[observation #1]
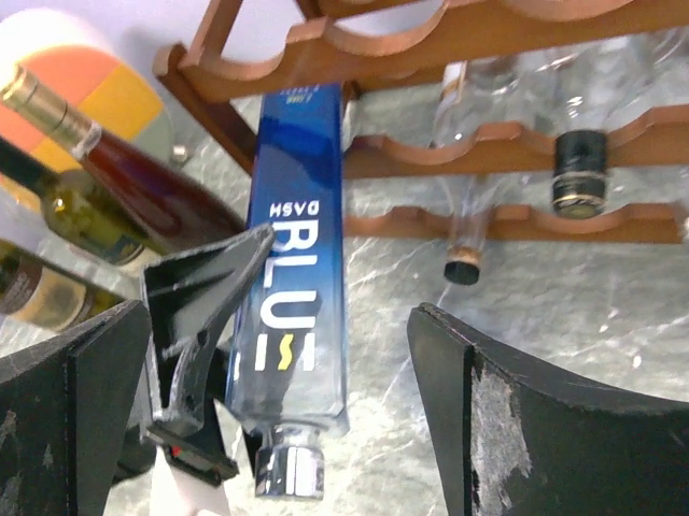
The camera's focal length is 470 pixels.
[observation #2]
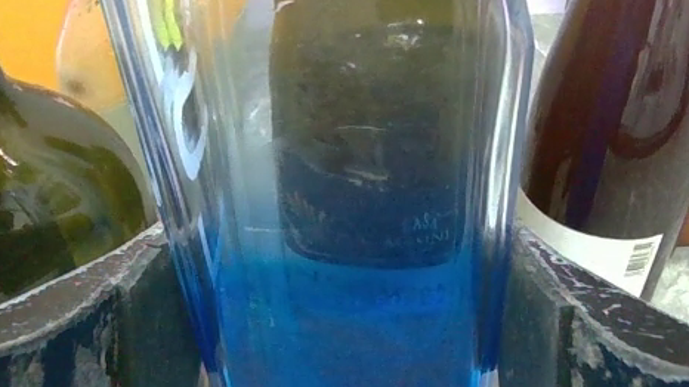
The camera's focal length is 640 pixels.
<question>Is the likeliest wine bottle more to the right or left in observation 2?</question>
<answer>Right</answer>
